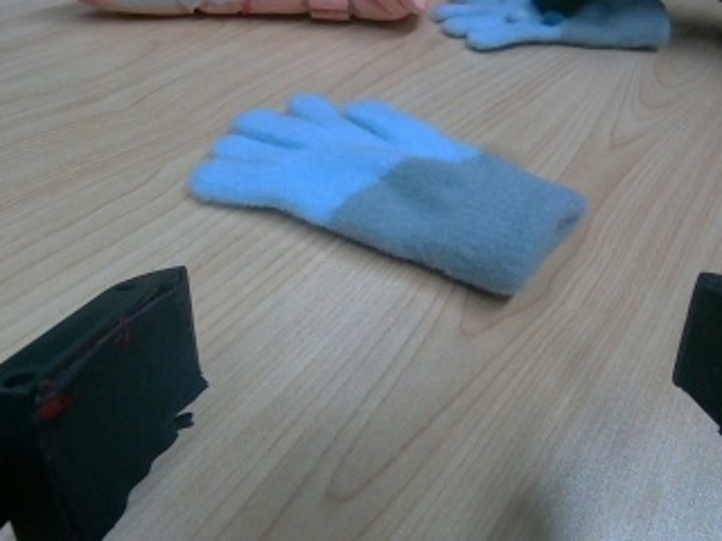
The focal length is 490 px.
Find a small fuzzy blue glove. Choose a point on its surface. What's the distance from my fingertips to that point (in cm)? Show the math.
Where the fingertips would meet: pixel (432, 303), depth ~ 11.4 cm
Small fuzzy blue glove: pixel (355, 167), depth ~ 17.7 cm
Forward = object depth - fingertip depth = 17.7 - 11.4 = 6.3 cm
Right of the fingertips ~ -2.2 cm
Down from the fingertips ~ -4.5 cm
Straight-line distance = sqrt(forward**2 + right**2 + down**2) = sqrt(6.3**2 + (-2.2)**2 + (-4.5)**2) = 8.0 cm
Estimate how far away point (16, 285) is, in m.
0.15
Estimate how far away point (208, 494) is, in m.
0.11
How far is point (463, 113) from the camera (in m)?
0.23
